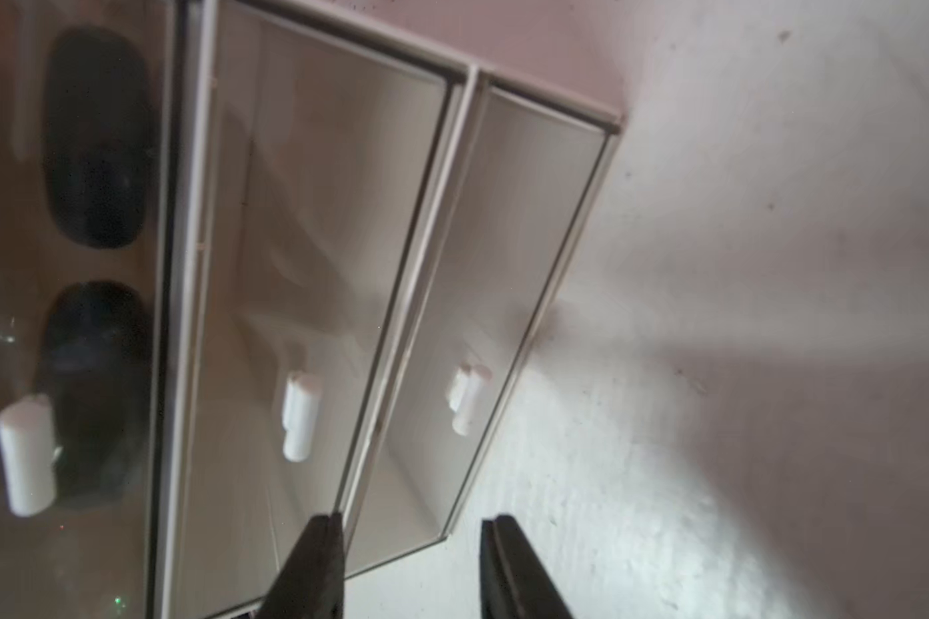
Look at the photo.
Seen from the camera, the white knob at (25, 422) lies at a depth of 7.6 cm.
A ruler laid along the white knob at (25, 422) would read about 2.1 cm.
